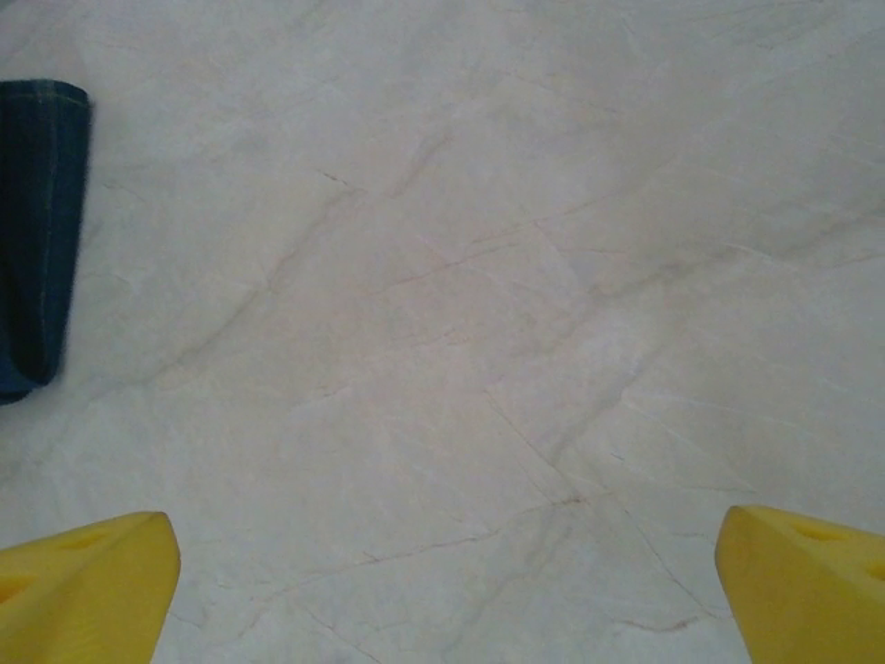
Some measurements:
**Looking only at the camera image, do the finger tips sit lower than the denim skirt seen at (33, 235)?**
Yes

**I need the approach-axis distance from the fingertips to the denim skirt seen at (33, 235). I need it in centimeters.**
Approximately 28.4 cm

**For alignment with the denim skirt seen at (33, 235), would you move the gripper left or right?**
Left

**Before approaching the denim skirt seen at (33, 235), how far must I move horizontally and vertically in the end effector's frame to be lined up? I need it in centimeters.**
27.3 cm left / 2.8 cm down

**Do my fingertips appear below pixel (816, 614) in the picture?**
No

